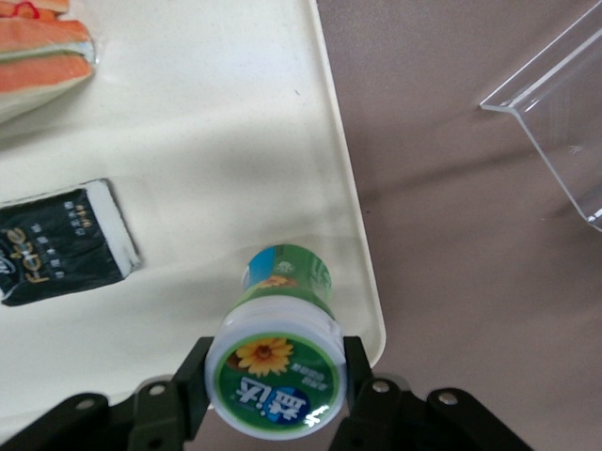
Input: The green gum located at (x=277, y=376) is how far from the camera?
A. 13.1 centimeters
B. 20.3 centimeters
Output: A.
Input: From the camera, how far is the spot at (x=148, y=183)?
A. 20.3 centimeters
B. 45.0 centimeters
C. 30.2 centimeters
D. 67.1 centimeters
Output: A.
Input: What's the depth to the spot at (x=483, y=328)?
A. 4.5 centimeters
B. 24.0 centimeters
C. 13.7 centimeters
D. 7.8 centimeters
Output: B.
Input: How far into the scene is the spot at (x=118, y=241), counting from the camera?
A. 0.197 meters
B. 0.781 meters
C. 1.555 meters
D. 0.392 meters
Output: A.
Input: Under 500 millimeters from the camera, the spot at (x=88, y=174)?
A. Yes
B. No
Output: A.
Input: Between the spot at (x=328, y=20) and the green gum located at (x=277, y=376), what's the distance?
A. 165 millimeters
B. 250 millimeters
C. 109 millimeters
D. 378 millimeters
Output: A.
